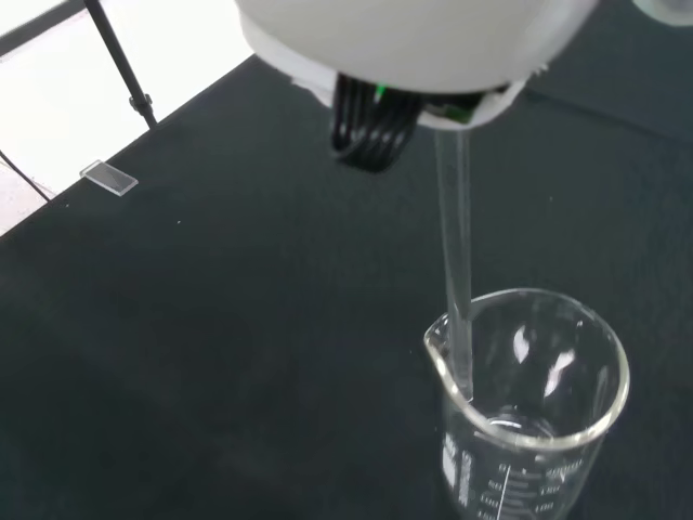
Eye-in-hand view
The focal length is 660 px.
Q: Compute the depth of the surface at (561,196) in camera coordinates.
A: That's 432 millimeters.
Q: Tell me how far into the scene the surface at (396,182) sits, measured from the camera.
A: Depth: 456 millimeters.
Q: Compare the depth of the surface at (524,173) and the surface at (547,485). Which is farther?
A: That would be the surface at (524,173).
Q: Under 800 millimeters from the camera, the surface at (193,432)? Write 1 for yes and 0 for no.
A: 1
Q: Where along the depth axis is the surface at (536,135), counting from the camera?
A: 476 millimeters or so.
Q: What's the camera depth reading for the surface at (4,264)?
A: The depth is 436 millimeters.
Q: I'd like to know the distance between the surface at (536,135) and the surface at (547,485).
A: 292 millimeters or so.
